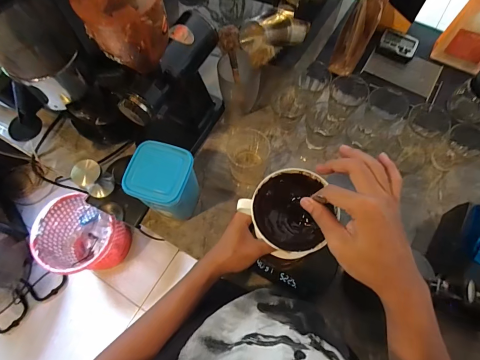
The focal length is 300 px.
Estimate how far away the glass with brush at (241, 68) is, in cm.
62.7
